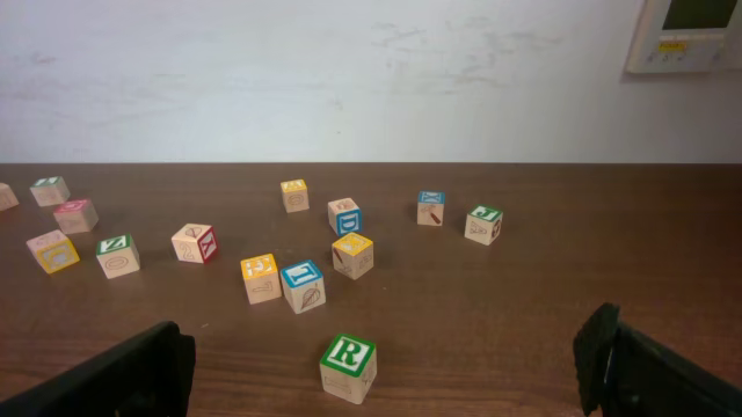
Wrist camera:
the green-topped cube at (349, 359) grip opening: 0.038 m
